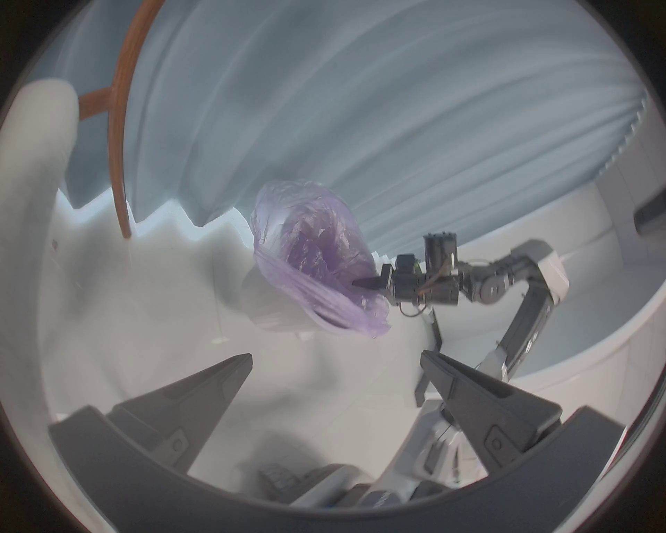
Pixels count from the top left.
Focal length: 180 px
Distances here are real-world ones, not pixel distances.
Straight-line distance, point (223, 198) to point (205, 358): 42.5 centimetres.
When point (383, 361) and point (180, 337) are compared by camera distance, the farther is point (383, 361).
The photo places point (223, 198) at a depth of 40.6 centimetres.
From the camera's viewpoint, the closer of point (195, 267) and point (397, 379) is point (195, 267).
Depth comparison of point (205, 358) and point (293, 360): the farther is point (293, 360).
